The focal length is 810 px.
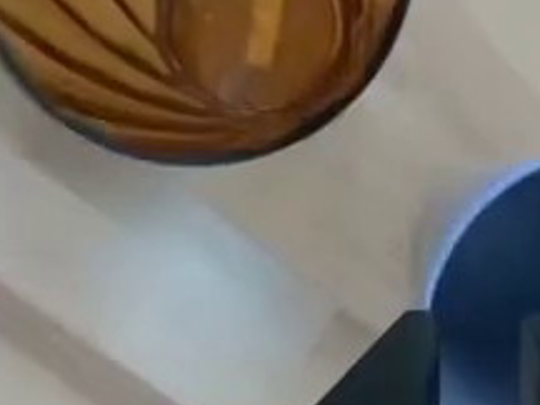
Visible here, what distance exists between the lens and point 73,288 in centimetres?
34.0

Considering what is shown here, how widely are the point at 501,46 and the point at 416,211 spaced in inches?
2.52

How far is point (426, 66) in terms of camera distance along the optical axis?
0.904ft

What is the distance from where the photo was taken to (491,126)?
0.274 metres

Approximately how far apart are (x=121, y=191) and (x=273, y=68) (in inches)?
3.61

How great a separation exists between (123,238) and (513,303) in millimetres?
155

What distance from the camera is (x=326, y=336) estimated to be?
33.1cm

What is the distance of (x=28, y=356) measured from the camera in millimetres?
343

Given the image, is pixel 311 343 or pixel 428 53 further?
pixel 311 343

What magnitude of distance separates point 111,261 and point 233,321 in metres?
0.053

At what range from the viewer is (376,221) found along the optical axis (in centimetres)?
28.0

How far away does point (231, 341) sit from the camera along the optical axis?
33.4 centimetres

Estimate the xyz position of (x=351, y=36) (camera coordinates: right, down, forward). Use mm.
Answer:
(28, -56, 273)

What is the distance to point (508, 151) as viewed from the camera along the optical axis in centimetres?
27.4

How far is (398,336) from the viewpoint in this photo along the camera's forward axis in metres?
0.095

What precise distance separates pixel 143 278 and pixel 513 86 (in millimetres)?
163

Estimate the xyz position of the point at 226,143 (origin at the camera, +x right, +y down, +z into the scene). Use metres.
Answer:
(-0.008, -0.012, 0.175)

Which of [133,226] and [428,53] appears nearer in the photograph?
[428,53]

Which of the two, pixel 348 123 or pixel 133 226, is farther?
pixel 133 226

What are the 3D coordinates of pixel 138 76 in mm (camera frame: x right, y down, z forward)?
(-32, -32, 219)

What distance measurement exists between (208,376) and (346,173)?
10.9 cm
